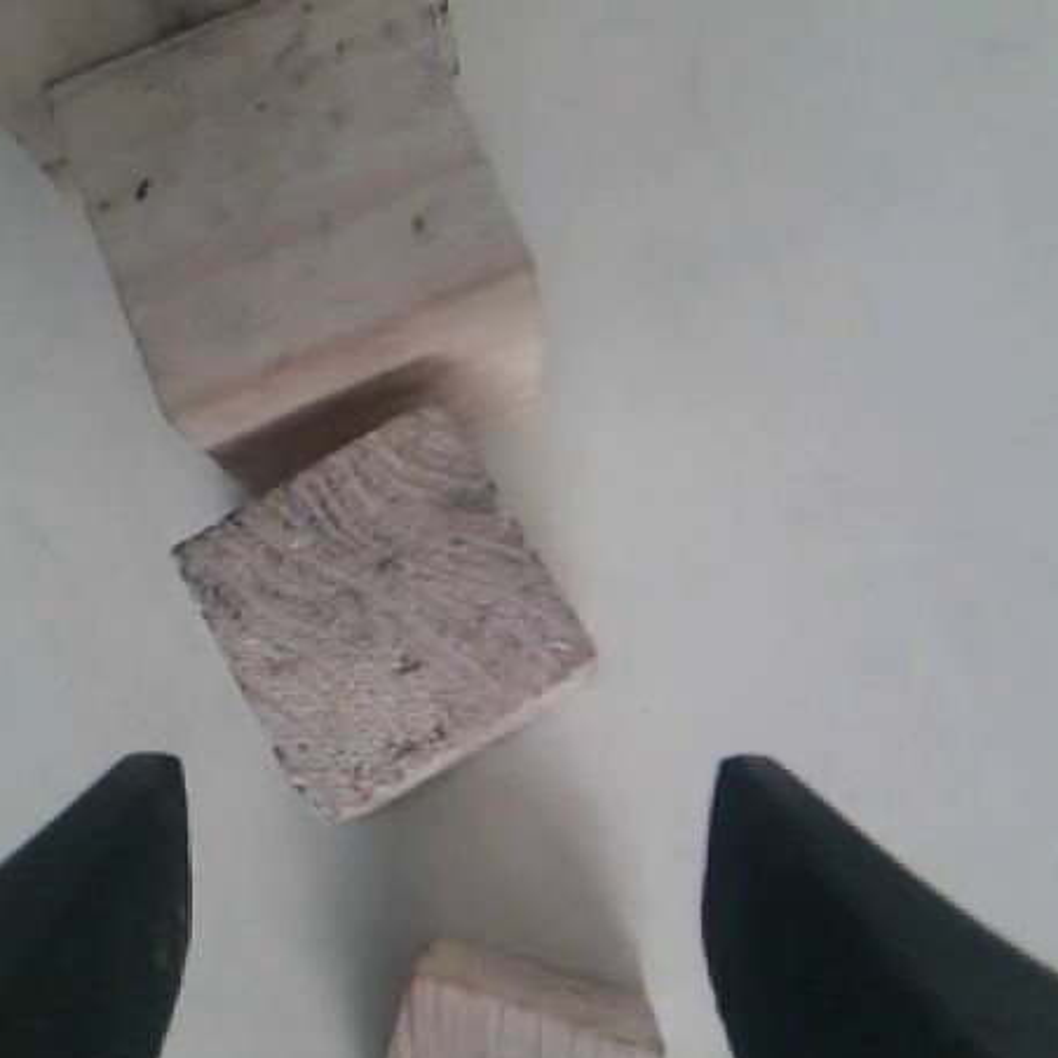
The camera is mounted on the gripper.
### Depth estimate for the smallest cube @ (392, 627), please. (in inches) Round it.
7 inches

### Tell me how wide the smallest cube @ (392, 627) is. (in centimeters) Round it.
5 centimeters

